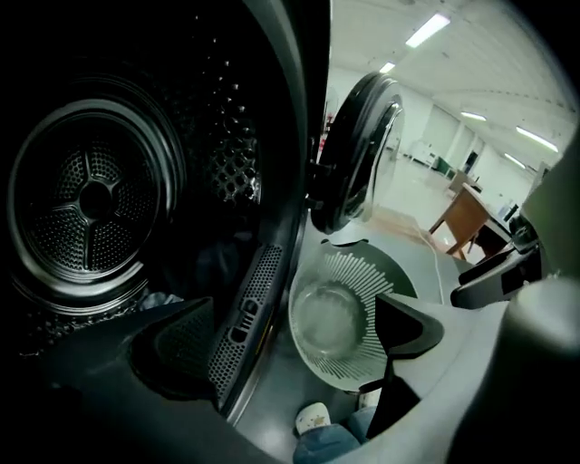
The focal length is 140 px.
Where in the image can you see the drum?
[91, 199]

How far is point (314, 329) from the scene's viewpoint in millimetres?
435

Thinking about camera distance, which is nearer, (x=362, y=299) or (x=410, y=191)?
(x=362, y=299)

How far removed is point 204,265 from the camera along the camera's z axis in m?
0.249

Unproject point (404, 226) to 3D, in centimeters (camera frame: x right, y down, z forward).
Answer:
(97.9, -5.1, 101.5)

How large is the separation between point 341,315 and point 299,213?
46.3 centimetres

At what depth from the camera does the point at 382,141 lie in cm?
18.5

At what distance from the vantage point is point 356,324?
44.0 centimetres

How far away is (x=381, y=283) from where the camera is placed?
1.208 ft

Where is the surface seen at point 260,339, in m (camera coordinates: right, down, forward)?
(-0.058, 0.190, 0.201)

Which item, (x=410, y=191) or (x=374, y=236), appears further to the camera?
(x=410, y=191)

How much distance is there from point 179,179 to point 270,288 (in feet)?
1.383

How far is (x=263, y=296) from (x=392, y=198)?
6.831ft

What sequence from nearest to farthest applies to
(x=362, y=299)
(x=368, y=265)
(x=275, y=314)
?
(x=275, y=314)
(x=368, y=265)
(x=362, y=299)

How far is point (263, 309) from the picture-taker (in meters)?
0.221

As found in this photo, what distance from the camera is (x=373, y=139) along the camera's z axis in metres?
0.183

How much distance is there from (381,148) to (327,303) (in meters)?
0.529

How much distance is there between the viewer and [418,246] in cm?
74.4
